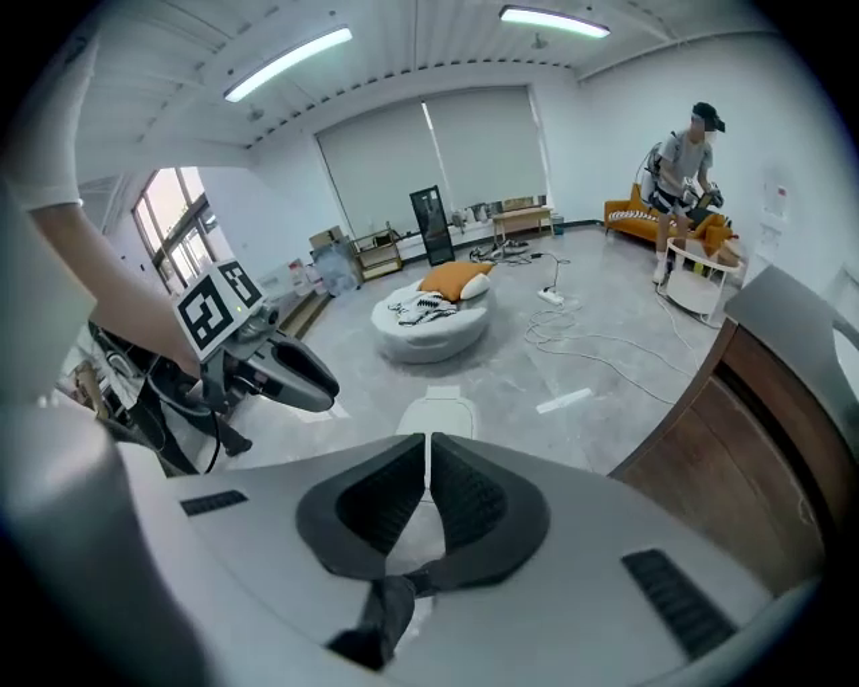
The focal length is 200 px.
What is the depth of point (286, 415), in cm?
124.3
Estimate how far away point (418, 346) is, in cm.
115.8
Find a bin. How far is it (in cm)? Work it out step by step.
Position in the image: (434, 411)
Opposite edges: (403, 416), (474, 411)
Apparent size = √((474 - 403)² + (416 - 411)²) = 71 px
Physical size ≈ 19.7 cm
Depth = focal length × physical size / apparent size = 200 × 19.7 / 71 = 55.5 cm
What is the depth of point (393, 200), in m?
2.951
